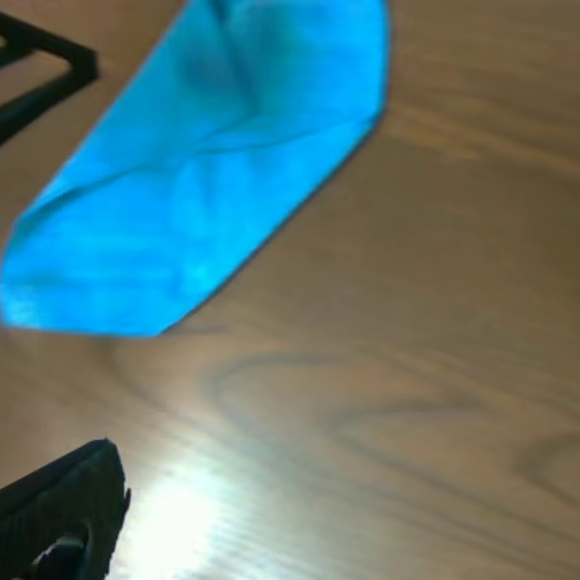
To face the cloth at (245,111) head-on, the hand should translate 10.4cm left and 2.4cm up.
The depth at the cloth at (245,111) is 43.4cm.
